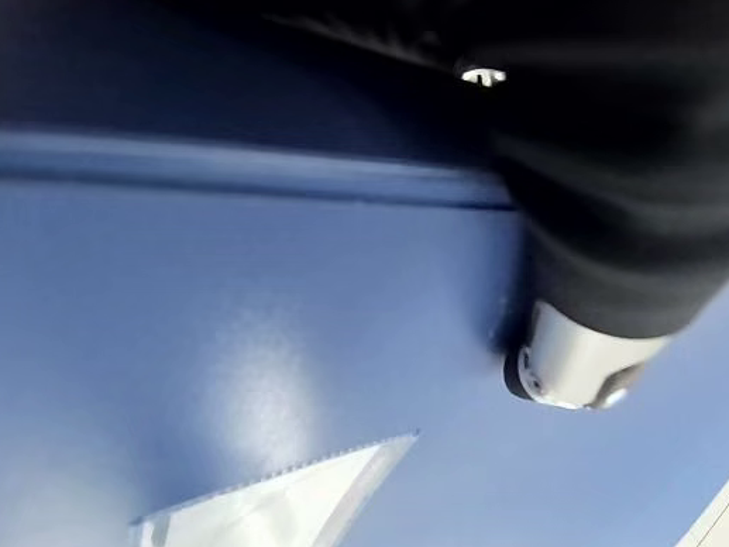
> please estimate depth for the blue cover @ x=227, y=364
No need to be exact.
7 cm
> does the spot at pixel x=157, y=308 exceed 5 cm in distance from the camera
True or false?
true
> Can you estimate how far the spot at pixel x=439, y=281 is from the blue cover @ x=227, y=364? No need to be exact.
4 cm
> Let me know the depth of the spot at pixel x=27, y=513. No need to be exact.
8 cm
